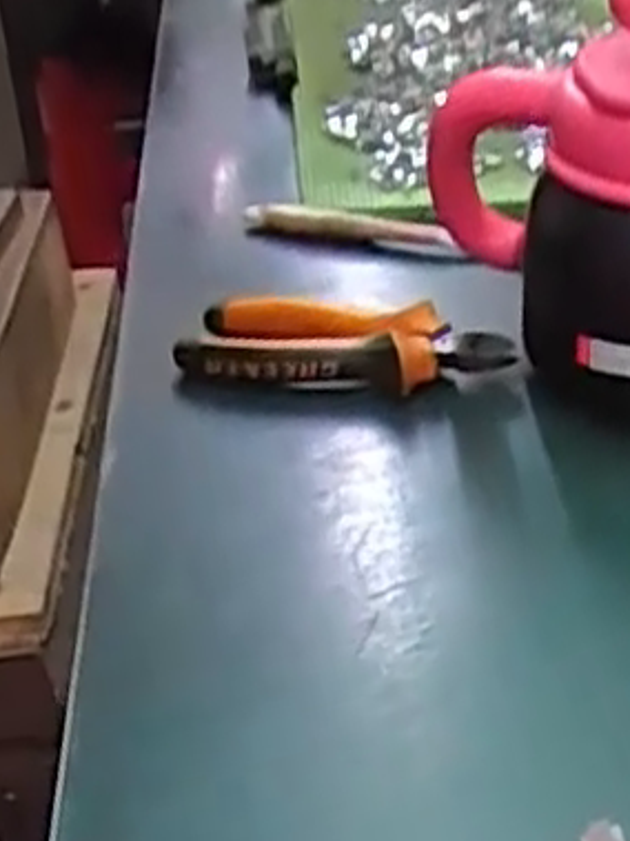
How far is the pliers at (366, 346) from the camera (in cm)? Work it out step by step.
Edge pixels: (173, 348), (519, 357)
Actual span across the line of sight ~ 15.9 cm
Span in the image = sqrt((519 - 173)**2 + (357 - 348)**2) = 346 px
Focal length ~ 1350 px
Distance from the camera = focal length * actual span / span in the image = 1350 * 15.9 / 346 = 62.0 cm
